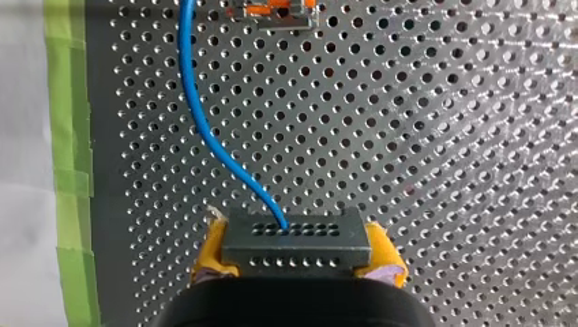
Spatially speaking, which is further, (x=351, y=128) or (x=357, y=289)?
(x=351, y=128)

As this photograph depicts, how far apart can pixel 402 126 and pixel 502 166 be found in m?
0.091

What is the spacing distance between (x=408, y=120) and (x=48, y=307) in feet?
1.486

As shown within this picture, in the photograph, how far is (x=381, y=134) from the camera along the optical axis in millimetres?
358

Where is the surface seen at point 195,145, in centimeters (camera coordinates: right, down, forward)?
(-8.9, -2.8, 38.5)

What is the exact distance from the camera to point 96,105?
0.388m

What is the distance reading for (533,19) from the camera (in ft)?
1.020

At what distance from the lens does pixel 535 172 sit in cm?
34.6

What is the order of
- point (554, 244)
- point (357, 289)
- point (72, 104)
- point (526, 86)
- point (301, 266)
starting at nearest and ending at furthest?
point (357, 289) → point (301, 266) → point (526, 86) → point (554, 244) → point (72, 104)

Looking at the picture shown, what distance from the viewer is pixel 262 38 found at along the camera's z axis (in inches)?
13.59

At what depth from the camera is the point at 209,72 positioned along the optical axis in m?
0.361

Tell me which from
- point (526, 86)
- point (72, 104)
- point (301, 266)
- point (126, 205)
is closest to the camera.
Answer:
point (301, 266)

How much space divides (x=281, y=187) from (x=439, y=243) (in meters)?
0.155

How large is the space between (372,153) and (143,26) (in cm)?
22.8

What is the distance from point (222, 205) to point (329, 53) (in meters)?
0.174

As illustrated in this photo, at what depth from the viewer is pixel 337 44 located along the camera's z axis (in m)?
0.338

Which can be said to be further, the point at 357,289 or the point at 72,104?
the point at 72,104

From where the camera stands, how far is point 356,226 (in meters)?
0.119

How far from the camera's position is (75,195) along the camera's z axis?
0.423 meters

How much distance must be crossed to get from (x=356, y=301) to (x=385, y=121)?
0.942ft

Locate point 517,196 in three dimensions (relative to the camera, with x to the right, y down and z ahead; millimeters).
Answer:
(195, 19, 355)

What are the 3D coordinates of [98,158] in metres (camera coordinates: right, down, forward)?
(-0.189, -0.016, 0.405)
